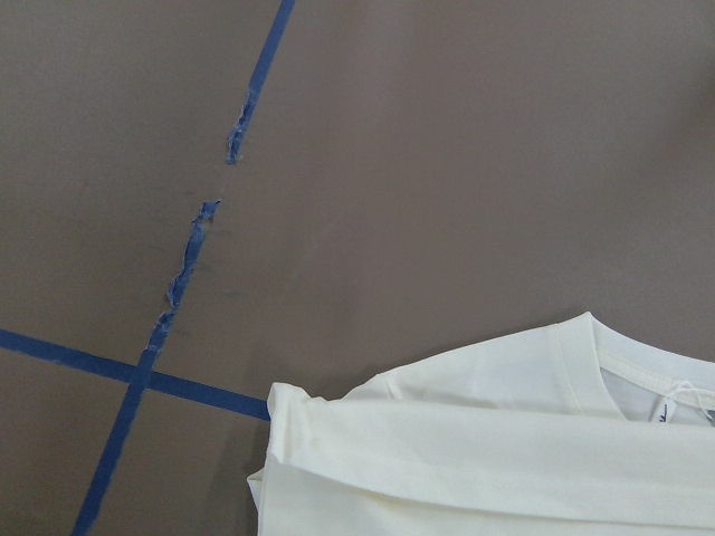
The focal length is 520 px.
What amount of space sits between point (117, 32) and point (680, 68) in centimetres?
41.1

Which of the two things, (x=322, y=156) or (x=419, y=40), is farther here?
(x=419, y=40)

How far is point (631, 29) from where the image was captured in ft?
1.28

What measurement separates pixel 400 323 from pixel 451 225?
0.240 ft

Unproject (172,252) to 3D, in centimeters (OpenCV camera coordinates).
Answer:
(-11.4, -1.1, 32.0)

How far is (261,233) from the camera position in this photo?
0.33m

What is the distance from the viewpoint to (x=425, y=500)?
0.895ft

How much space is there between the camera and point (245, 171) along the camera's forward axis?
340mm

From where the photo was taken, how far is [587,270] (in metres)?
0.33

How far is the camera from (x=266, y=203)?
0.33 m

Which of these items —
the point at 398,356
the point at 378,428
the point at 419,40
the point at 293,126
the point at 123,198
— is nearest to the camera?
the point at 378,428

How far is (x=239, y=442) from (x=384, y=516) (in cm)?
8.7

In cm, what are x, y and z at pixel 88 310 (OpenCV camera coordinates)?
(-15.9, 2.4, 30.6)

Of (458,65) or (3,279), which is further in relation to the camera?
(458,65)

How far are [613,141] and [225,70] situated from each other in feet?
0.90

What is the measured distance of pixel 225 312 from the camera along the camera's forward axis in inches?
12.14

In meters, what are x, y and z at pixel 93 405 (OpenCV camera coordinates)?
(-0.147, 0.075, 0.289)

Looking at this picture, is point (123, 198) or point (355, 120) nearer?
point (123, 198)

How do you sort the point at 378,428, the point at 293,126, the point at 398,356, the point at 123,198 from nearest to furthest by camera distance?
the point at 378,428 → the point at 398,356 → the point at 123,198 → the point at 293,126

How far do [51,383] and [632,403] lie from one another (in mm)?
330

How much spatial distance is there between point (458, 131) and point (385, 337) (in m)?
0.15

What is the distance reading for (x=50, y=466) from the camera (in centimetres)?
27.8

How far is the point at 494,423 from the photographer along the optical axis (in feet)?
0.93
